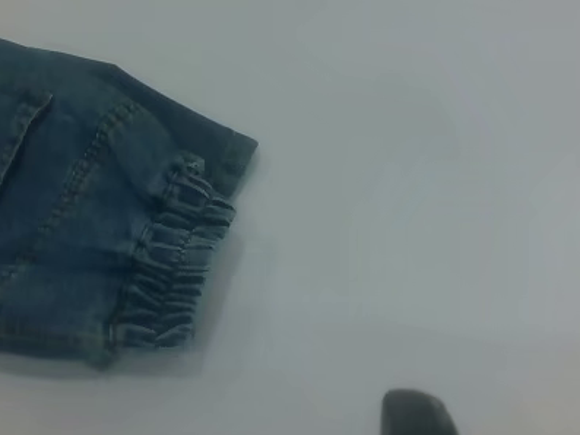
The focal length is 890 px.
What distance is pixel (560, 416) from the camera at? 464mm
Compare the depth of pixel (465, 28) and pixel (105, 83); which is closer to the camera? Pixel (105, 83)
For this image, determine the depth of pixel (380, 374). 480mm
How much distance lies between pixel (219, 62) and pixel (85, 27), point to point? 115mm
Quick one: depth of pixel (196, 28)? 670mm
